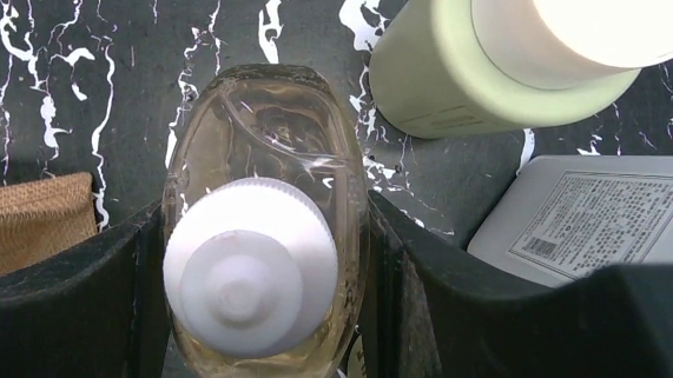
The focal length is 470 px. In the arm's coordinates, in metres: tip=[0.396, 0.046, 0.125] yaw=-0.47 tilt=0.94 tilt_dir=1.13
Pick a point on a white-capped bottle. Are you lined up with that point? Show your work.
White-capped bottle: at (265, 199)
Spot straight below the gripper: (271, 197)
Gap right in the picture ≈ 0.003 m
Gap up in the picture ≈ 0.003 m
Picture right, in the arm's axes = (cos(yaw), sin(yaw)) = (cos(-0.47), sin(-0.47)) = (0.892, -0.453)
Picture up, in the arm's axes = (-sin(yaw), cos(yaw)) = (0.453, 0.892)
Move = gap right · picture right + gap up · picture up = 0.003 · (0.892, -0.453) + 0.003 · (0.453, 0.892) = (0.004, 0.001) m
Target = tip + move = (0.396, 0.046) + (0.004, 0.001) = (0.400, 0.047) m
Distance to move = √(0.004² + 0.001²) = 0.004 m
Lined up (within 0.02 m)? 0.004 < 0.02, so yes
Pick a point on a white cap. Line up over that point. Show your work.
White cap: at (250, 267)
Spot straight below the gripper: (271, 197)
Gap right in the picture ≈ 0.000 m
Gap up in the picture ≈ -0.009 m
Picture right, in the arm's axes = (cos(yaw), sin(yaw)) = (cos(-0.47), sin(-0.47)) = (0.892, -0.453)
Picture up, in the arm's axes = (-sin(yaw), cos(yaw)) = (0.453, 0.892)
Move = gap right · picture right + gap up · picture up = 0.000 · (0.892, -0.453) + (-0.009) · (0.453, 0.892) = (-0.004, -0.008) m
Target = tip + move = (0.396, 0.046) + (-0.004, -0.008) = (0.392, 0.038) m
Distance to move = √((-0.004)² + (-0.008)²) = 0.009 m
Lined up to begin with (within 0.02 m)? 0.009 < 0.02, so yes
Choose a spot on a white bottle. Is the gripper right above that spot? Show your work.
White bottle: at (576, 214)
Spot straight below the gripper: (271, 197)
Gap right in the picture ≈ 0.122 m
Gap up in the picture ≈ -0.009 m
Picture right, in the arm's axes = (cos(yaw), sin(yaw)) = (cos(-0.47), sin(-0.47)) = (0.892, -0.453)
Picture up, in the arm's axes = (-sin(yaw), cos(yaw)) = (0.453, 0.892)
Move = gap right · picture right + gap up · picture up = 0.122 · (0.892, -0.453) + (-0.009) · (0.453, 0.892) = (0.105, -0.063) m
Target = tip + move = (0.396, 0.046) + (0.105, -0.063) = (0.501, -0.017) m
Distance to move = √(0.105² + (-0.063)²) = 0.122 m
Lined up (within 0.02 m)? 0.122 ≥ 0.02, so no
